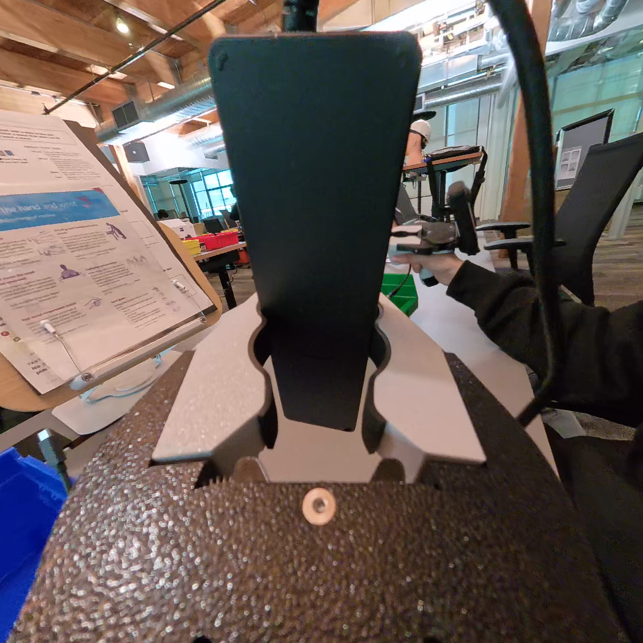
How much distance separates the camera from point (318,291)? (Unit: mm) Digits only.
97

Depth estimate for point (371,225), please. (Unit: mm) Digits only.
79

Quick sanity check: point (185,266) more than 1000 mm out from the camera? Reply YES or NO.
NO

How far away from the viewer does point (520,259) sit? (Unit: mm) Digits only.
3228

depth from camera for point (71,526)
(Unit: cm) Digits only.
5.0

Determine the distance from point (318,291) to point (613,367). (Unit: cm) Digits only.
47.7

